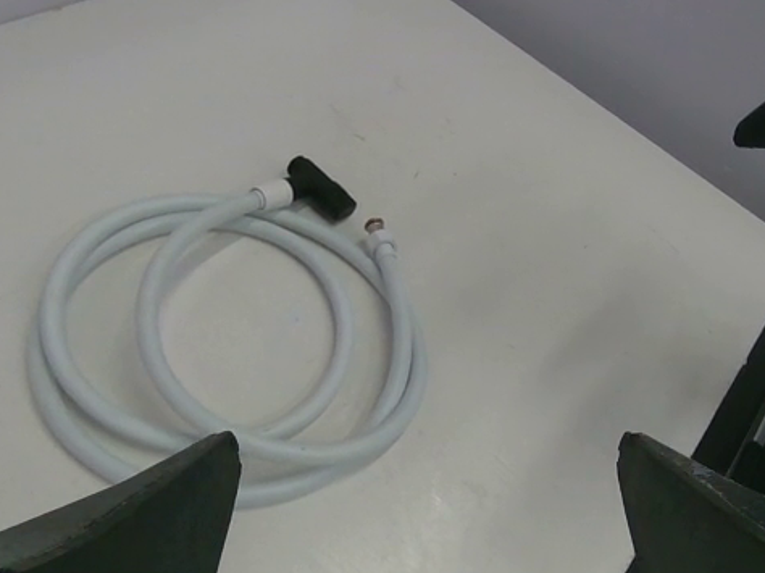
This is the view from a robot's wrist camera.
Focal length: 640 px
Q: Guess how far the black connector is from the lens.
1) 519 millimetres
2) 1304 millimetres
3) 328 millimetres
4) 823 millimetres
A: 1
Q: how far is the hand from the long thin white flexible hose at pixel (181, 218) at the finger tips
1) 414 millimetres
2) 211 millimetres
A: 1
Q: Determine whether the black connector is positioned to the right of the gripper in the frame.
1) Yes
2) No
A: 2
